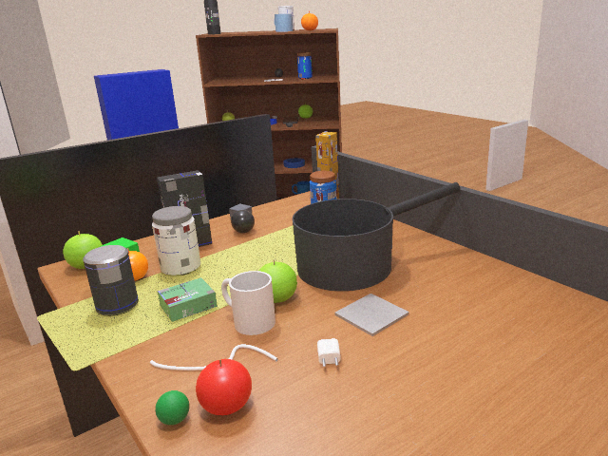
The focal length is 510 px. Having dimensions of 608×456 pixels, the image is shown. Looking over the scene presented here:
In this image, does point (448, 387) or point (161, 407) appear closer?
point (161, 407)

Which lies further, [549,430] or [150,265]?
[150,265]

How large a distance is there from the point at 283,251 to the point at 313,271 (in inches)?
7.29

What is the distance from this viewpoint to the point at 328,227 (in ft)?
3.68

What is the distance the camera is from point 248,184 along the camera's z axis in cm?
170.6

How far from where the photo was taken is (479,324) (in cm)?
84.0

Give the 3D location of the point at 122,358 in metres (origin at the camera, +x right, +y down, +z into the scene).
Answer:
(-0.284, 0.205, 0.824)

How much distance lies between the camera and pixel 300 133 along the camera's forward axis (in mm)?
2771

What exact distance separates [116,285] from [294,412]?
1.378 feet

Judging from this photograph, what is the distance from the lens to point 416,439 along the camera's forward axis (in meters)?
0.62

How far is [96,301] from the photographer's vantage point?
3.066 ft

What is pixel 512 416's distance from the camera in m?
0.65

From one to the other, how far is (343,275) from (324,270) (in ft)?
0.12

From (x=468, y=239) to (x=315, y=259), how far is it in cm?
36.6

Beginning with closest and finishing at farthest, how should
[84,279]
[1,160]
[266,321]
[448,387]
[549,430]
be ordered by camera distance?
[549,430] < [448,387] < [266,321] < [84,279] < [1,160]

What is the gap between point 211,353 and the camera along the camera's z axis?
819mm

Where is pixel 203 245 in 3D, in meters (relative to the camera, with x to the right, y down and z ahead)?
(-0.231, 0.041, 1.203)

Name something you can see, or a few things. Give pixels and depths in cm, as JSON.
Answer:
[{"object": "box", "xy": [187, 299], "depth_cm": 91.6}, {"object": "tile", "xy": [371, 313], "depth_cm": 88.1}, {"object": "ball", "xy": [242, 221], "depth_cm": 122.6}]
